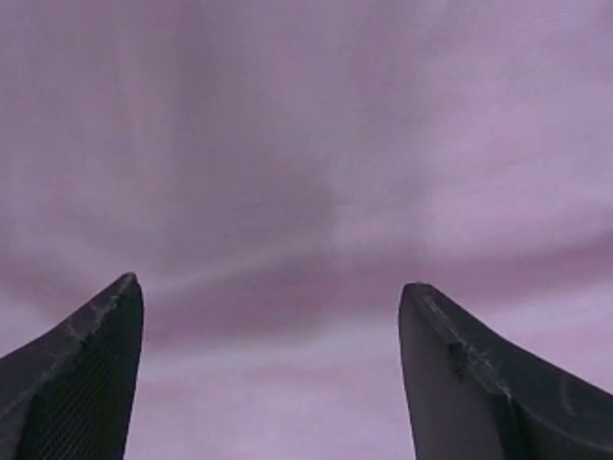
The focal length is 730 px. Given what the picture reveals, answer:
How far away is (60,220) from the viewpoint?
0.167m

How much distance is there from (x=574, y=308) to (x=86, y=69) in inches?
5.32

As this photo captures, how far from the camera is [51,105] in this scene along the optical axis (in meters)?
0.158

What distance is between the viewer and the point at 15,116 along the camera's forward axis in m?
0.158

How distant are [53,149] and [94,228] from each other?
0.020 meters

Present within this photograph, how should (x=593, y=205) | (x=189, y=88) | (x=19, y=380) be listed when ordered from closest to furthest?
(x=19, y=380), (x=189, y=88), (x=593, y=205)

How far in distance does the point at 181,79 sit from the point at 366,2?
0.044m

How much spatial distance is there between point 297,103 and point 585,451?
115 mm

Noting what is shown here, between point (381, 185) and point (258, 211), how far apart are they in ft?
0.098

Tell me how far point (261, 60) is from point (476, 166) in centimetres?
5.7

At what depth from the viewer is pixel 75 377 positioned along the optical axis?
0.330ft

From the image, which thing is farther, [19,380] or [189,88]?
[189,88]

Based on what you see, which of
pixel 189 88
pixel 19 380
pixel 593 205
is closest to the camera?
pixel 19 380

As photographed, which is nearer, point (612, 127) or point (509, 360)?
point (509, 360)

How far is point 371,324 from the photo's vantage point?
7.35 inches

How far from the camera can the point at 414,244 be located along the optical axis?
0.592ft

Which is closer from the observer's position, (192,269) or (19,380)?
(19,380)

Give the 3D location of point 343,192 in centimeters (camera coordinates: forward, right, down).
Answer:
(17.3, 0.9, -0.9)

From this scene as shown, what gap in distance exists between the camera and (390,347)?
0.190 meters

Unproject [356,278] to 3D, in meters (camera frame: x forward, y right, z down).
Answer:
(0.182, 0.012, 0.012)

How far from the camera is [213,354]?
0.603ft

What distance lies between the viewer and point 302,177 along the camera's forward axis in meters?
0.171

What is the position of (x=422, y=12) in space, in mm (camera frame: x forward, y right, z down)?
(161, 25, -48)
